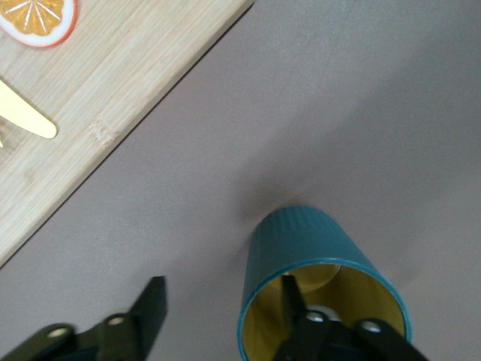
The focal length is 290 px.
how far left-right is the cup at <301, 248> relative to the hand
That's 4.0 centimetres to the right.
